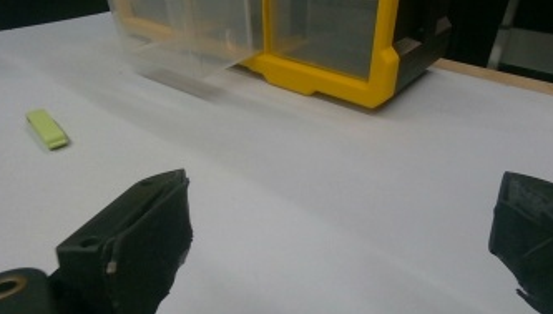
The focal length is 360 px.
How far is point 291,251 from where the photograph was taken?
0.189 metres

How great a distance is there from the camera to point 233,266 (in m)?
0.183

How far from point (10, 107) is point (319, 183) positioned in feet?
0.937

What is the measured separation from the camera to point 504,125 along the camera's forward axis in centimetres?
29.2

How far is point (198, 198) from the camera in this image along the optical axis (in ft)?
0.745

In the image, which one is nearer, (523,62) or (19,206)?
(19,206)

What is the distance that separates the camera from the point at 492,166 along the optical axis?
245 mm

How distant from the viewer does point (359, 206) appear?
21.6 centimetres

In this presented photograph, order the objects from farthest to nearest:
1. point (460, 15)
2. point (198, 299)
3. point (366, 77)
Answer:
1. point (460, 15)
2. point (366, 77)
3. point (198, 299)

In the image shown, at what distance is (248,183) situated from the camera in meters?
0.238

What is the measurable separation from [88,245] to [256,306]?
0.114m

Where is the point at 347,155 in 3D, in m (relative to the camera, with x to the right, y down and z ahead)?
(0.053, -0.001, 0.262)

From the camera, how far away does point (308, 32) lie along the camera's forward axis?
1.068ft

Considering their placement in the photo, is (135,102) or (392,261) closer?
(392,261)

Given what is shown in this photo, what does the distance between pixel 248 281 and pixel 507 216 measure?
0.413ft

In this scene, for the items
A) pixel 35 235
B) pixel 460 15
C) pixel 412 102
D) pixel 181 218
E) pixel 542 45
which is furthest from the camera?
pixel 460 15

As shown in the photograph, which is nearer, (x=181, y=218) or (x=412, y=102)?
(x=181, y=218)

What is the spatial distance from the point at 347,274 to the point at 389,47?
186 millimetres

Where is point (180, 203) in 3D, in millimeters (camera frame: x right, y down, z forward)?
(-22, 11, 85)

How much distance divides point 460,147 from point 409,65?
88 mm

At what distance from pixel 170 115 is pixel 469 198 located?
24.2 centimetres

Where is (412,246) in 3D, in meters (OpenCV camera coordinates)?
(0.074, 0.048, 0.188)

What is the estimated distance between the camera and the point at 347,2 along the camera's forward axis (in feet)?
0.934
